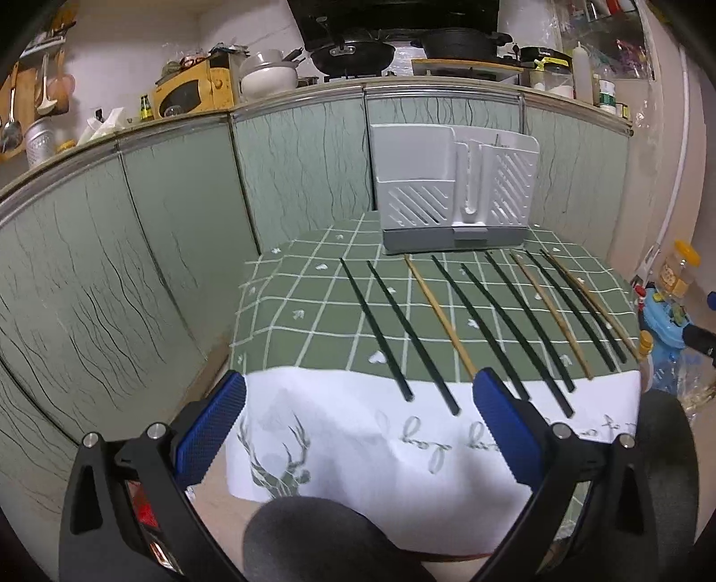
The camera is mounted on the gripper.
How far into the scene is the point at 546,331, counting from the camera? I'd estimate 24.8 centimeters.
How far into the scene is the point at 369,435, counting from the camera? I'd estimate 18.4 centimeters.
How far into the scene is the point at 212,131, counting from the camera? I'd estimate 65.0 centimeters.
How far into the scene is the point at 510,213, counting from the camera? I'd estimate 35.6 centimeters.
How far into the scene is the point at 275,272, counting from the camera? I'd estimate 38.8 centimeters.
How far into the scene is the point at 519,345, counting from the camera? I'd estimate 24.0 centimeters.
